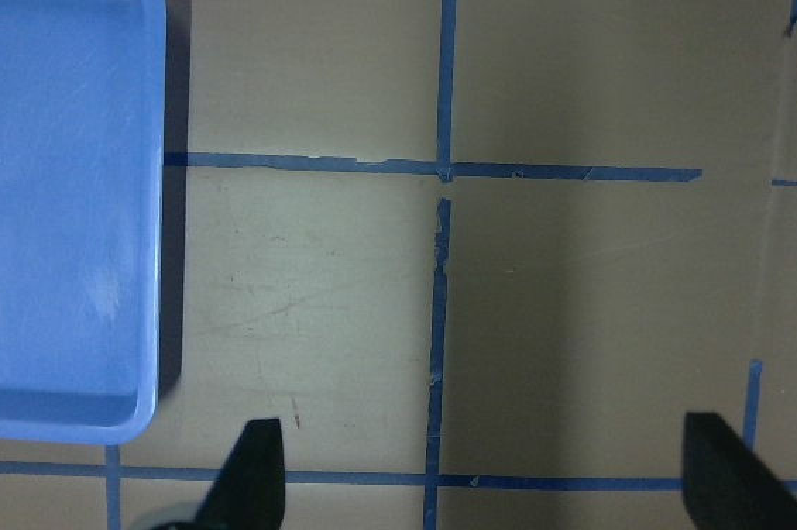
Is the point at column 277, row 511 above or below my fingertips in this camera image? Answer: below
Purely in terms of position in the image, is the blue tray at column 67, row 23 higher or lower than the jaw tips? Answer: higher
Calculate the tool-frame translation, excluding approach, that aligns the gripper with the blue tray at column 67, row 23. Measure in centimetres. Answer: left: 25.8 cm / up: 14.3 cm
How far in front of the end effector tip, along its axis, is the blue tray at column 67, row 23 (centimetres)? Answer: 30.0 cm
